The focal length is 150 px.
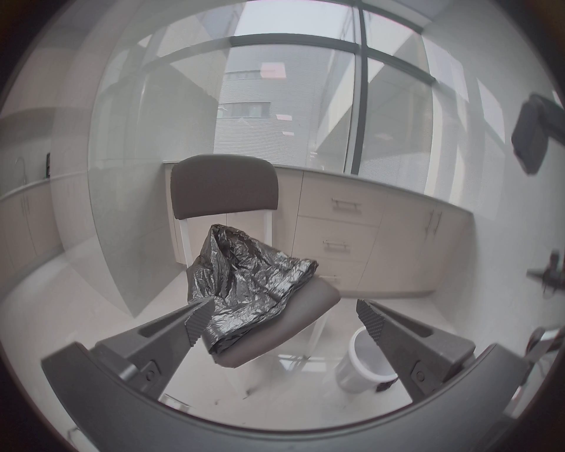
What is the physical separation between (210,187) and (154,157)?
0.550 metres

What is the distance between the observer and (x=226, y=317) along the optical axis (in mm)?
241

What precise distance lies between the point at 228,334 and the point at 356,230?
29.01 inches

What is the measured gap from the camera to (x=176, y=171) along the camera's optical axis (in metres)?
0.372

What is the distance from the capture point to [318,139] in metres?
1.043

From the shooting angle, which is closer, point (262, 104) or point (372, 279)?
point (372, 279)

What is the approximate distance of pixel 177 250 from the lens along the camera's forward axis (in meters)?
0.901

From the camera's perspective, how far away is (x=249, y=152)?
1.127 meters

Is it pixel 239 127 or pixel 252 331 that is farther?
pixel 239 127

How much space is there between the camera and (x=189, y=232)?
84.6cm

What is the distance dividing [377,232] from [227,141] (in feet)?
4.151

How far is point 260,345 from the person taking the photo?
25.0 centimetres

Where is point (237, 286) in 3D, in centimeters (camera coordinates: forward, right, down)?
(34.7, -10.8, 14.3)

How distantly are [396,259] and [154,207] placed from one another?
4.768ft

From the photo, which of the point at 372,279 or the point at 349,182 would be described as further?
the point at 372,279

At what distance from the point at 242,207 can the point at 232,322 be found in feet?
1.267

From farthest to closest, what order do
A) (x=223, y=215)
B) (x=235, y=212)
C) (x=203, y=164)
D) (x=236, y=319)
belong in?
(x=223, y=215), (x=235, y=212), (x=203, y=164), (x=236, y=319)

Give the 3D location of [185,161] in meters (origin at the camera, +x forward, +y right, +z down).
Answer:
(0.385, -0.287, -0.195)

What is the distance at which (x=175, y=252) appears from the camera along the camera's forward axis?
907 mm

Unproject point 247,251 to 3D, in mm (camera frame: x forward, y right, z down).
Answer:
(515, -120, 83)

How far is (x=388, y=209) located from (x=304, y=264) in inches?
23.13

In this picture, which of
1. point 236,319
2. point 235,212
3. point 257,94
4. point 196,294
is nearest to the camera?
point 236,319

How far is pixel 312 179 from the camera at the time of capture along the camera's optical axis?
2.257 feet
